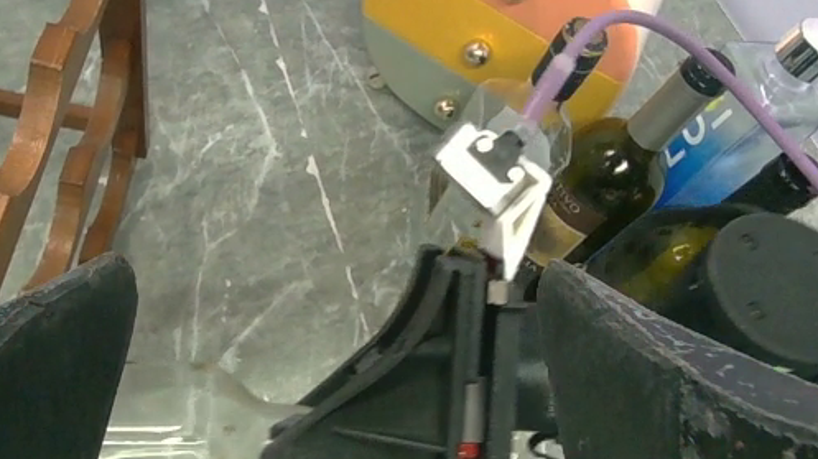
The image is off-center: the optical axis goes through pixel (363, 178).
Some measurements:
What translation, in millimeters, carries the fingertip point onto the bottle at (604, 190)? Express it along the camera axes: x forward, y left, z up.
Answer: (324, -167, 10)
